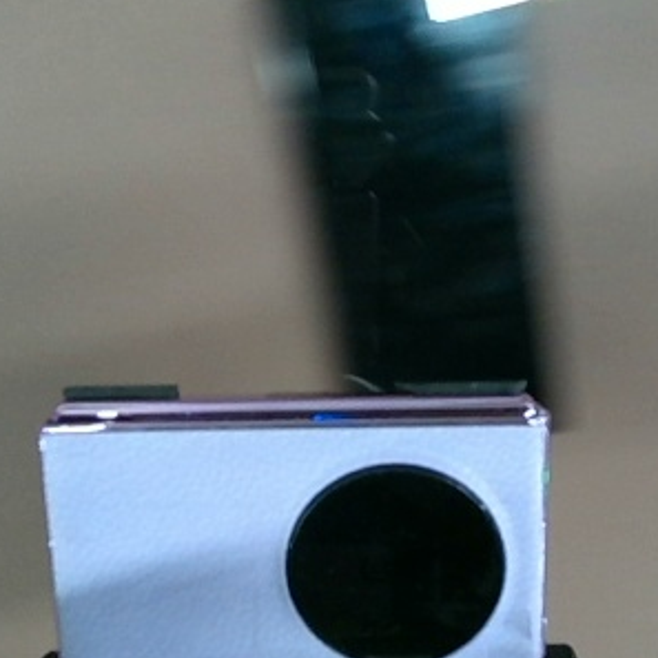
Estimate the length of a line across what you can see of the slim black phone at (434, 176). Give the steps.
Actual size ≈ 7.1 cm
Opposite edges: (304, 182), (525, 172)
Size in pixels = √((525 - 304)² + (182 - 172)²) = 221 px
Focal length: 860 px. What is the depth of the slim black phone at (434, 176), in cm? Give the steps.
Depth = focal length × actual size / size in pixels = 860 × 7.1 / 221 = 27.6 cm
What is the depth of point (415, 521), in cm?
12.8
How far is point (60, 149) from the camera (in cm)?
25.4
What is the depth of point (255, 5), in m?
0.249
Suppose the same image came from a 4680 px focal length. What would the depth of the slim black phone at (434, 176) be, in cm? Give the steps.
Depth = focal length × actual size / size in pixels = 4680 × 7.1 / 221 = 150.4 cm
